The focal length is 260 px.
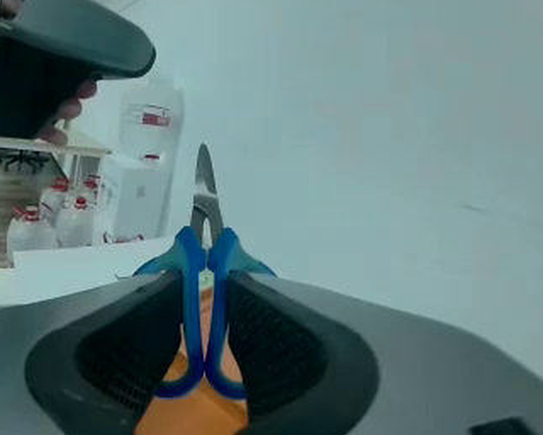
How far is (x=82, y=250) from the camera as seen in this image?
1.661ft

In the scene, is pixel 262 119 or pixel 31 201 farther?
pixel 31 201

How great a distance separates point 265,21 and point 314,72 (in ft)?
1.20

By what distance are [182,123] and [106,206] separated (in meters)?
0.62

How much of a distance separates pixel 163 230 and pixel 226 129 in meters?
0.70

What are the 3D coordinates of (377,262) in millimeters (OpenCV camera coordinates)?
(316, 140, 796)

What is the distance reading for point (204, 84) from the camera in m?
1.12

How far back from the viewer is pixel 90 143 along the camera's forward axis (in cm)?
173.7

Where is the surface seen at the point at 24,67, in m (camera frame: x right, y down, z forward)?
(-0.139, -0.079, 0.085)

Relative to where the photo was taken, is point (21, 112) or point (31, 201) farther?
point (31, 201)

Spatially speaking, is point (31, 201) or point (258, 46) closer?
point (258, 46)

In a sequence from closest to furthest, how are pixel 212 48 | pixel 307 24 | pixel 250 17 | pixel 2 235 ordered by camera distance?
pixel 307 24 → pixel 250 17 → pixel 212 48 → pixel 2 235

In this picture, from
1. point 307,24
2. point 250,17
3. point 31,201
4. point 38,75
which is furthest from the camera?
point 31,201

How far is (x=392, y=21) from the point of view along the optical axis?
0.66 meters

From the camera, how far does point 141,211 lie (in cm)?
126.2

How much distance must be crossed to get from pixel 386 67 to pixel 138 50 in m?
0.82

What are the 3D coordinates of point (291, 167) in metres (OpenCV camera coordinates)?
(0.073, -0.176, 0.923)

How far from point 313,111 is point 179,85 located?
0.84 metres

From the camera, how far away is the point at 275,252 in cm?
98.8

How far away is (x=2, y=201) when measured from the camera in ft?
5.19

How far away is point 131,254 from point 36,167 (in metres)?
3.46

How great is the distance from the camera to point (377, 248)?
2.604 feet

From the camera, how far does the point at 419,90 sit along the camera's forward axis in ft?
2.19
